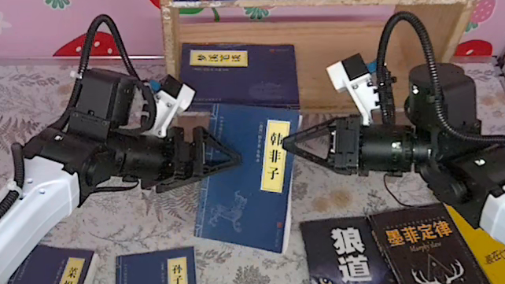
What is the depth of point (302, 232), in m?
0.97
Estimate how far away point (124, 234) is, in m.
0.98
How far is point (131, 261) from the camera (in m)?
0.94
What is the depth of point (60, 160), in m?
0.59
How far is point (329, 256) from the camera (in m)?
0.94
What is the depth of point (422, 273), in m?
0.91
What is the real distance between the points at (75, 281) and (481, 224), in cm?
60.3
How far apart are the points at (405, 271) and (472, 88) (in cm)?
40.7
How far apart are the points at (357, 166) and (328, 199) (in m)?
0.39
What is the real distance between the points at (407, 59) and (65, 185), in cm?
61.7
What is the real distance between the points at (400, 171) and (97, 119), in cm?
36.0
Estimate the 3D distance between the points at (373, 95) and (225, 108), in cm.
19.7
